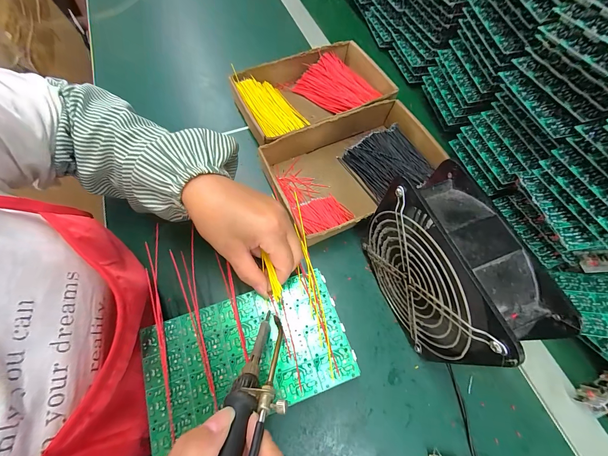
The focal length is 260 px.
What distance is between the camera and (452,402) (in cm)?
27.3

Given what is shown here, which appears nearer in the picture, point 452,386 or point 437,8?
point 452,386

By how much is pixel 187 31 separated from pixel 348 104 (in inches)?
36.10

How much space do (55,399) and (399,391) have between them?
29.2 centimetres

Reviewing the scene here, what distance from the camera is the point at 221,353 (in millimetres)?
237

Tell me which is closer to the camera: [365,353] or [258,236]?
[258,236]

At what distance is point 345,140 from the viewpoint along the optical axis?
1.367ft

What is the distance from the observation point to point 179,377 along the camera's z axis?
0.748 feet

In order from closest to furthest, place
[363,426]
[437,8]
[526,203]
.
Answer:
[363,426] → [526,203] → [437,8]

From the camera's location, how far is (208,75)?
106.0 centimetres

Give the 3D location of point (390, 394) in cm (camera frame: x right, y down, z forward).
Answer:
(9.0, 17.3, 27.4)

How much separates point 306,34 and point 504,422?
72.8 centimetres

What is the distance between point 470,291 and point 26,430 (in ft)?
0.989

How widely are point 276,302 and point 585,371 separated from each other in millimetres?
358

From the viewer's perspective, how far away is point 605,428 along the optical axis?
0.275m

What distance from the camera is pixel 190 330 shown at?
244 millimetres

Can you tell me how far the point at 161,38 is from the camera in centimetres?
102.6

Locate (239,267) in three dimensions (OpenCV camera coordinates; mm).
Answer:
(-57, 35, 233)

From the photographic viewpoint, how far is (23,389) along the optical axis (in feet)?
0.564

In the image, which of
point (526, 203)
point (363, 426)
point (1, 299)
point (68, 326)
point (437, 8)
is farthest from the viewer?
point (437, 8)

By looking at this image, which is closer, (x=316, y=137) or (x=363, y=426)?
(x=363, y=426)

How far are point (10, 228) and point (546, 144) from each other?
0.516m

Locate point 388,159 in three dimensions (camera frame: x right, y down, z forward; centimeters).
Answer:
(12.0, -9.7, 37.3)
